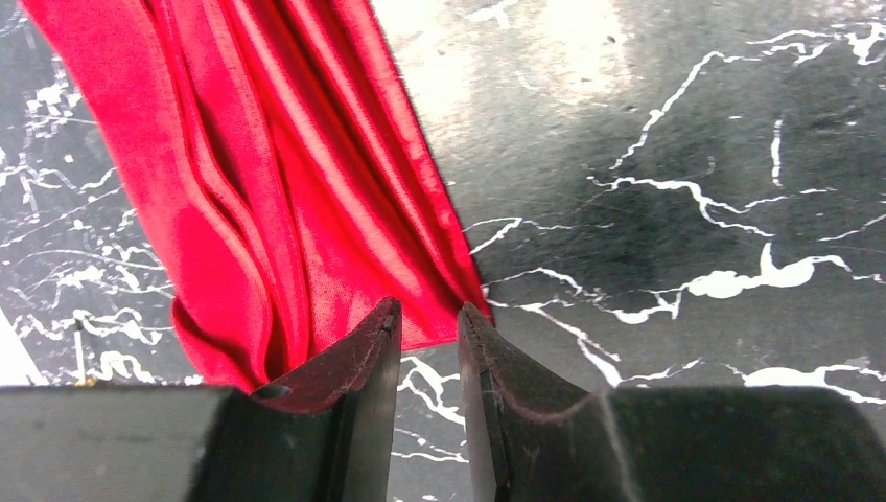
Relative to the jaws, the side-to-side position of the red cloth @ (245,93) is 71 mm left.
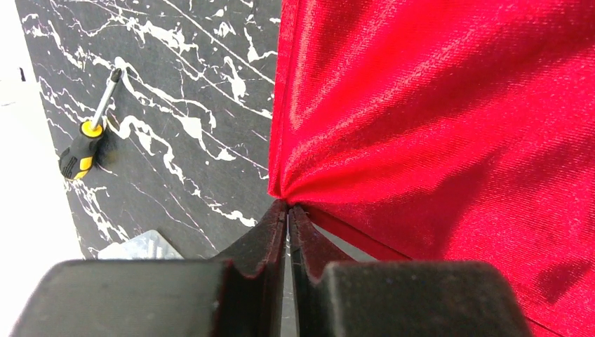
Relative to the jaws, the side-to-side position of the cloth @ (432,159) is 49 mm right.
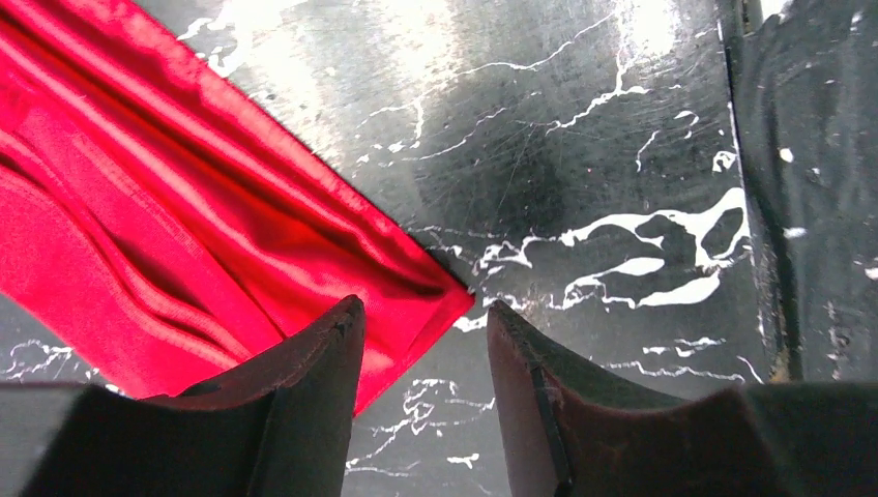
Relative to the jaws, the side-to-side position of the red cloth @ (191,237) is 97 mm left.
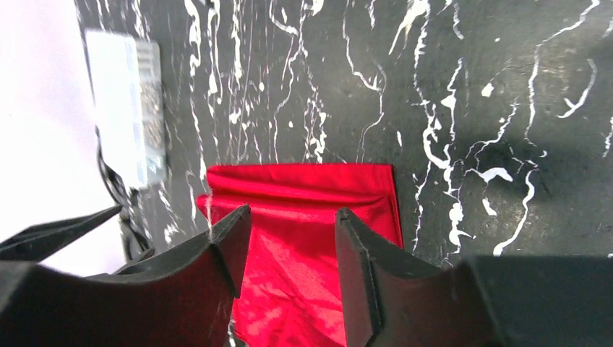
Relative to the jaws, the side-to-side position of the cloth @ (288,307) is 12 mm left.
